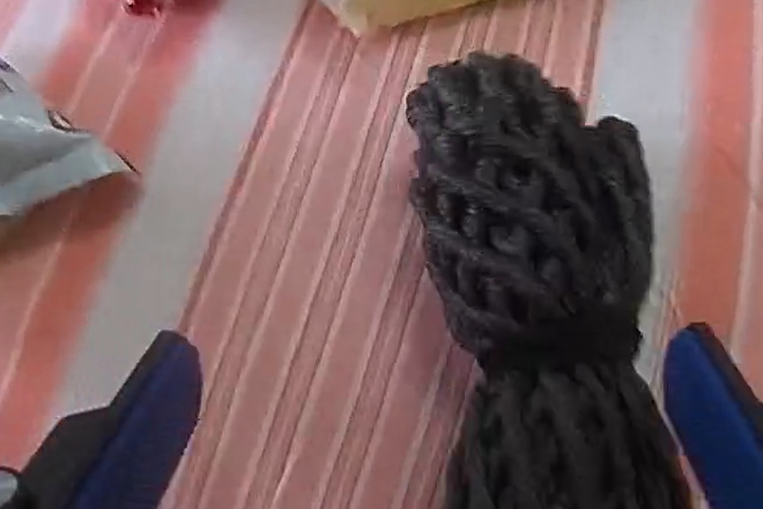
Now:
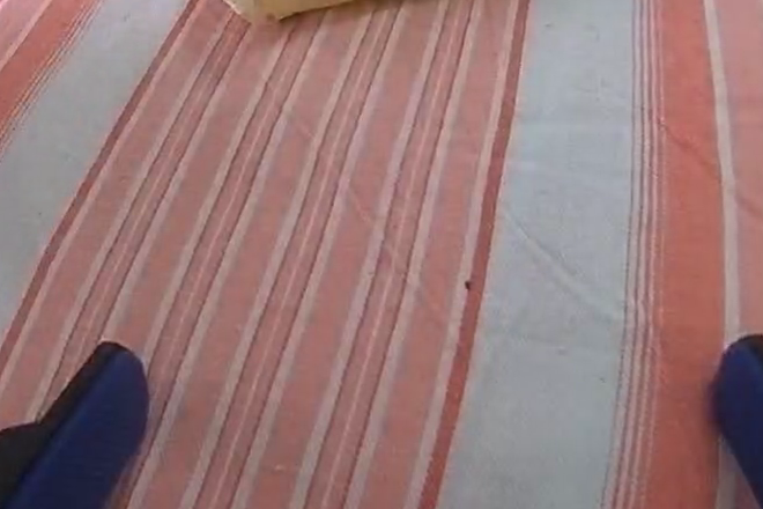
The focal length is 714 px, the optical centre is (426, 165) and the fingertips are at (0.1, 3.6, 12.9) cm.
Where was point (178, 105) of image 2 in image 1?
[308, 109]
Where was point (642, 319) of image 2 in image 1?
[662, 317]
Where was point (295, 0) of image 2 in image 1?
[402, 13]
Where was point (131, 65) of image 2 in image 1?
[261, 67]
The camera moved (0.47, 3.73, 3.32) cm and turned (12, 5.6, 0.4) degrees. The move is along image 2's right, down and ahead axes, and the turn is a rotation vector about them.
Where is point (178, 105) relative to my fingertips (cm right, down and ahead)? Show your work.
Match in image 1: (308, 109)
Lens distortion: small
With the camera's turn undone = (308, 109) rotated by (-12, -5.6, -0.4) degrees = (234, 261)
Disparity in y = 261 − 105 = 156 px
Pixels from centre = 261 − 165 = 96 px
Depth = (focal length × move down − pixels from centre × move ahead) / disparity = (714 × 3.73 − 96 × 3.32) / 156 = (2663.22 − 318.72) / 156 = 2344.5 / 156 = 15.0 cm
Right of the camera ≈ -5.4 cm
Down from the camera ≈ -1.3 cm
Offset = (right, down, depth) − fingertips = (-5.4, -1.3, 15.0) − (0.1, 3.6, 12.9) = (-5.5, -4.9, 2.1) cm
Between the fingers? no
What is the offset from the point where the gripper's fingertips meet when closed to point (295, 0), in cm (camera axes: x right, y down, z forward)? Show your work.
Match in image 1: (402, 13)
Lens distortion: small
With the camera's turn undone = (402, 13) rotated by (-12, -5.6, -0.4) degrees = (332, 165)
Disparity in y = 165 − 0 = 165 px
Pixels from centre = 165 − 165 = 0 px
Depth = (focal length × move down − pixels from centre × move ahead) / disparity = (714 × 3.73 − 0 × 3.32) / 165 = (2663.22 − 0) / 165 = 2663.22 / 165 = 16.1 cm
Right of the camera = (x − centre x) × depth / focal length = (295 − 426) × 16.1 / 714 = -3.0 cm
Down from the camera = (y − centre y) × depth / focal length = (0 − 165) × 16.1 / 714 = -3.7 cm
Offset = (right, down, depth) − fingertips = (-3.0, -3.7, 16.1) − (0.1, 3.6, 12.9) = (-3.1, -7.3, 3.2) cm
Between the fingers? no
